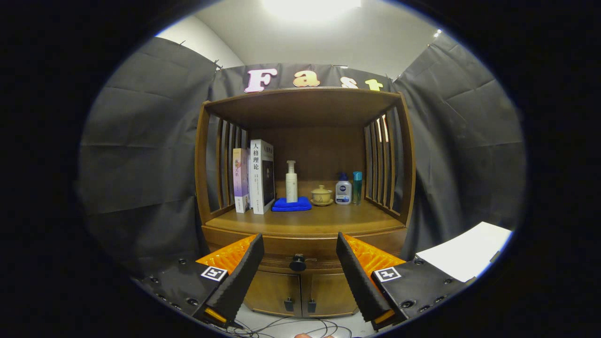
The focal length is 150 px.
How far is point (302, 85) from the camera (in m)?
1.10
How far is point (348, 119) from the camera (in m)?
0.54
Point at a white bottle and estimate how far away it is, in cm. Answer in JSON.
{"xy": [291, 176], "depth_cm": 56.2}
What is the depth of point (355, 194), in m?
0.54
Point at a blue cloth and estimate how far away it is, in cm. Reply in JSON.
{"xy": [301, 205], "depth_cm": 50.6}
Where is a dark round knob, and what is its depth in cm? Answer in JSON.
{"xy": [297, 264], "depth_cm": 26.8}
